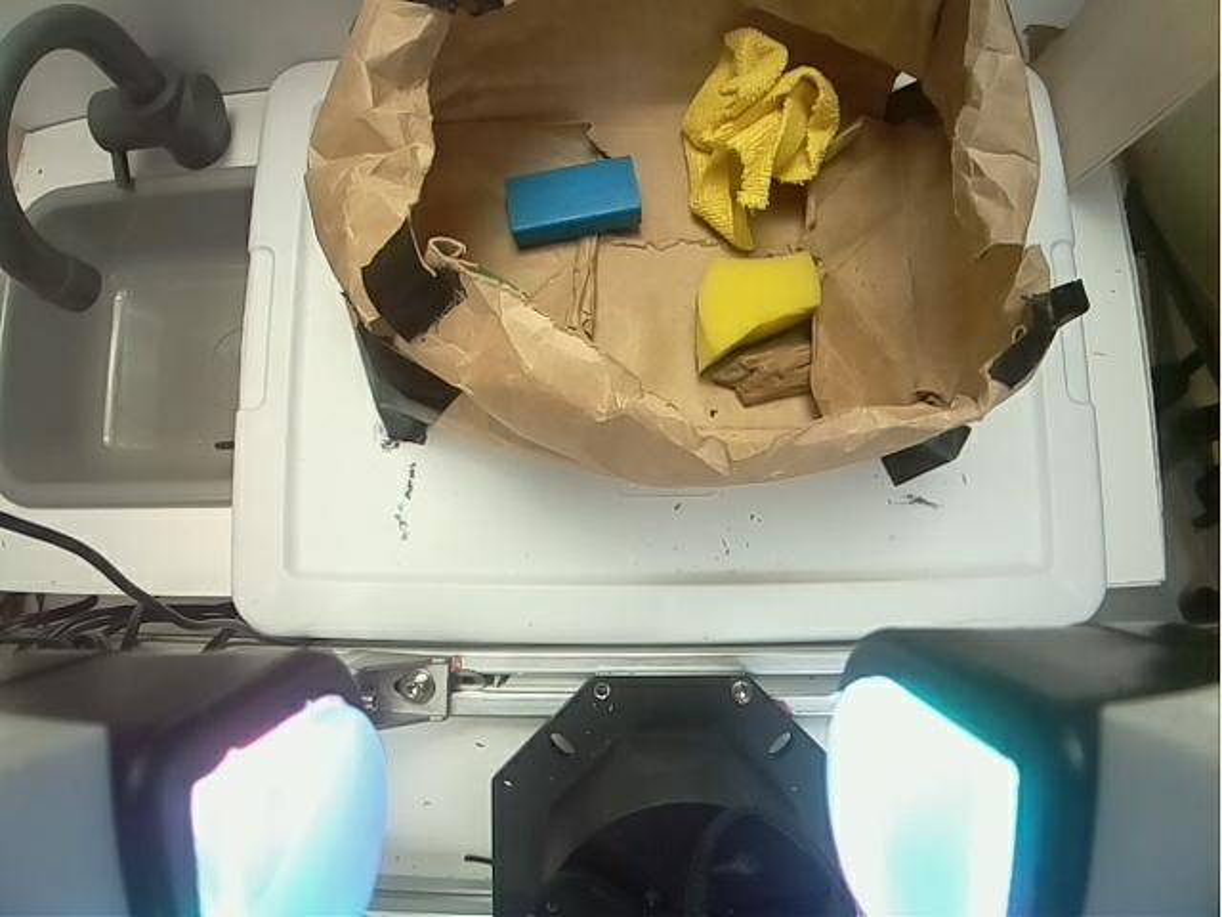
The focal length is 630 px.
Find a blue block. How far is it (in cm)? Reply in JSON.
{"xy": [575, 201], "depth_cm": 28.2}
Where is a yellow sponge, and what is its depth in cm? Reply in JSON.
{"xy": [753, 297], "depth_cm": 26.8}
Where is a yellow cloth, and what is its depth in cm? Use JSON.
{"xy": [760, 123], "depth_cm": 26.0}
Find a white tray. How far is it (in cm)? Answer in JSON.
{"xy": [451, 539], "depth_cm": 28.8}
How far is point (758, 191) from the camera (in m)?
0.257
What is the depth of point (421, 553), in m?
0.287
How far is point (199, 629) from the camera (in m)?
0.303
